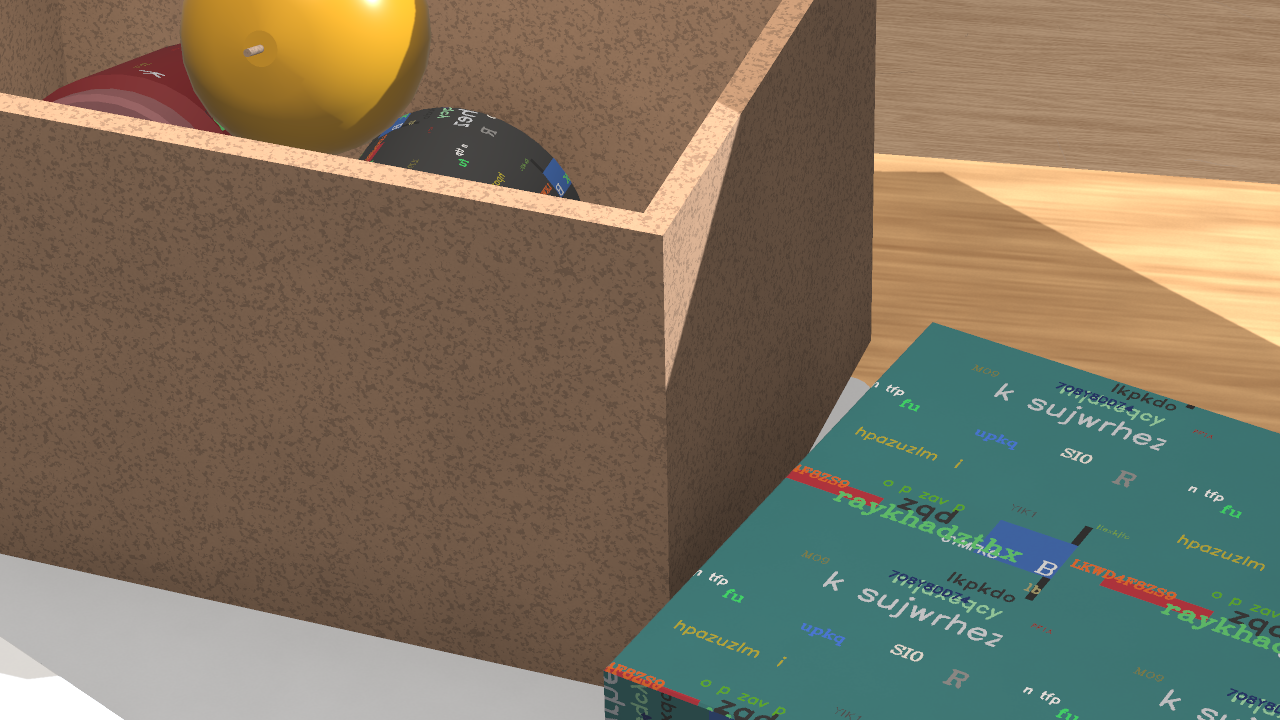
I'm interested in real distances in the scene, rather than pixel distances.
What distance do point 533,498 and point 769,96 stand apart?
139mm

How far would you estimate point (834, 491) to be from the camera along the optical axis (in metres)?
1.330

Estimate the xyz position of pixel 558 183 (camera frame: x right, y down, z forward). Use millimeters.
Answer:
(-27, -58, 1443)

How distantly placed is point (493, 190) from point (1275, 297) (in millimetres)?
359

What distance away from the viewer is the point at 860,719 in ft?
4.079

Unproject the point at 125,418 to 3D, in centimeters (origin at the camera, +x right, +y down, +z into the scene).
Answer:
(-15.7, 1.8, 134.6)

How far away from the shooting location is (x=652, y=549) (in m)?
1.301

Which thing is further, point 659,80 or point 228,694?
point 659,80

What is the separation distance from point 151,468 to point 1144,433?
0.305 metres

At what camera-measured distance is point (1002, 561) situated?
51.20 inches

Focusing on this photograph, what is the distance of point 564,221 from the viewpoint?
1.244 m

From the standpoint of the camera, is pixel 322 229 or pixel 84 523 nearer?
pixel 322 229

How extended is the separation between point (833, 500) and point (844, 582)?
0.131ft

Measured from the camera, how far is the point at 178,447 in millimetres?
1345

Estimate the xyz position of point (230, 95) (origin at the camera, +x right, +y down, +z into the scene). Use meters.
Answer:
(-0.126, -0.081, 1.354)

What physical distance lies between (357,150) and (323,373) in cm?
21.1

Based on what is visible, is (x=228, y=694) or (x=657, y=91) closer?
(x=228, y=694)

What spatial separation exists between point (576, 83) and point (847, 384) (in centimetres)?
13.5

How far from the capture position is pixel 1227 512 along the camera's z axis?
4.324ft

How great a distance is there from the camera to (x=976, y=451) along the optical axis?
134.5 centimetres

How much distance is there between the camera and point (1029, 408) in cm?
136.3
